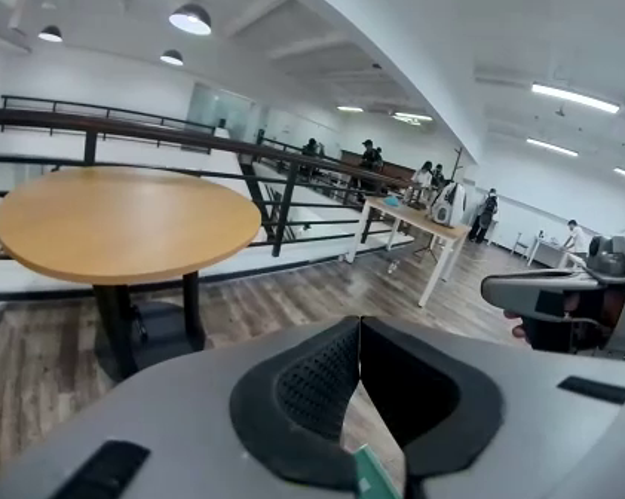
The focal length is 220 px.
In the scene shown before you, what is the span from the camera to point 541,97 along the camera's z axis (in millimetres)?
2292

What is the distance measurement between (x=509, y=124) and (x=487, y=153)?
118.1 cm

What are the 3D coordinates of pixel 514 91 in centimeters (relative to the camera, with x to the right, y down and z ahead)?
(388.2, -300.7, 261.6)

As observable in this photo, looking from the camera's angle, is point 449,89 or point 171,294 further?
point 449,89

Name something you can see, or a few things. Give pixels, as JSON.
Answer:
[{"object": "dustpan", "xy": [374, 483]}]

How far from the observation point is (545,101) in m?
2.319

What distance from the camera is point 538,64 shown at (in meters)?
1.668

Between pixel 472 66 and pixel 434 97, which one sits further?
pixel 472 66

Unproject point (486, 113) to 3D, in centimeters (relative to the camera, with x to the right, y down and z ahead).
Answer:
(442.9, -343.4, 406.3)

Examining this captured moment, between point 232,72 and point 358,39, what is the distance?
227.66 inches

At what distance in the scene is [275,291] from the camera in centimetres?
177.2

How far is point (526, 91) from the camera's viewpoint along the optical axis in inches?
94.82

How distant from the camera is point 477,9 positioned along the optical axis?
1387 mm

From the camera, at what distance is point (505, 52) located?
187.6cm

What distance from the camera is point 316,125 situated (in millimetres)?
6488

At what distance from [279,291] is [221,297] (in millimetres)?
428

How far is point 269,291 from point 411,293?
1.404 meters

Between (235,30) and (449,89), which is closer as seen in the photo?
(449,89)
